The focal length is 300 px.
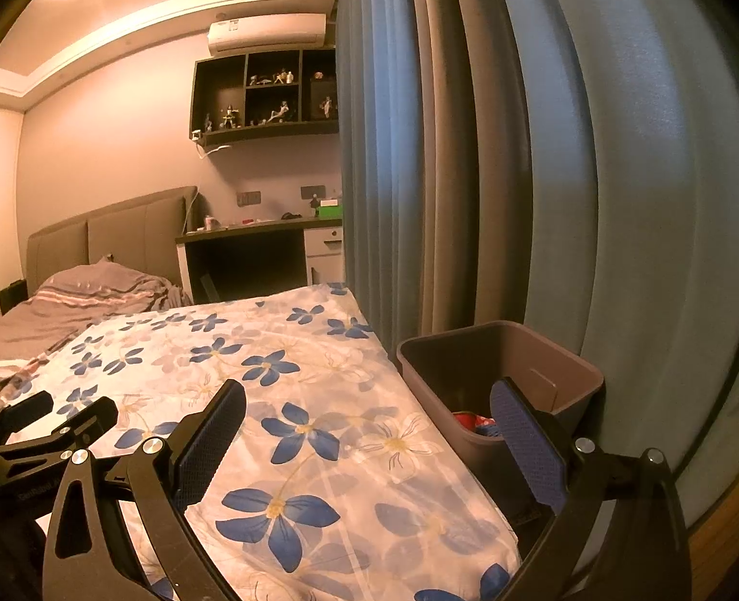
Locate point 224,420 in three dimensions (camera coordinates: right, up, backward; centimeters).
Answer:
(-4.9, -4.1, -8.7)

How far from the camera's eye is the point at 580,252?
0.321 meters

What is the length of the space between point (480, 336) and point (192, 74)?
2.430 metres

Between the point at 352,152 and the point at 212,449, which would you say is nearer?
the point at 212,449

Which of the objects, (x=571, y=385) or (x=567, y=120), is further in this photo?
(x=571, y=385)

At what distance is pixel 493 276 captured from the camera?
0.469m

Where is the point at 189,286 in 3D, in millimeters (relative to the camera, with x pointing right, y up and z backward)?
(-987, 77, -1420)

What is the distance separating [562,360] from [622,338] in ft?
0.378

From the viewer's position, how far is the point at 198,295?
4.944 ft

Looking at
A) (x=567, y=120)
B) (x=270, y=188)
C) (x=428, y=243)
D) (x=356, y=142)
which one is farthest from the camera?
(x=270, y=188)

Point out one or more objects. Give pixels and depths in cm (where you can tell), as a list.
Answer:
- bin [499,372]
- curtain [465,179]: 44.7 cm

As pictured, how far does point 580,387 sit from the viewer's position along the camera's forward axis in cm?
32.6

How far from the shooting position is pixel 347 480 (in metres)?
0.242

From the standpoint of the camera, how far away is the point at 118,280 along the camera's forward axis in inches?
51.54

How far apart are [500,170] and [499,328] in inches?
10.45

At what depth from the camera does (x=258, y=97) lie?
4.910 feet

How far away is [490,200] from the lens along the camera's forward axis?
434mm

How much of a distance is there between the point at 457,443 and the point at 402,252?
20.28 inches
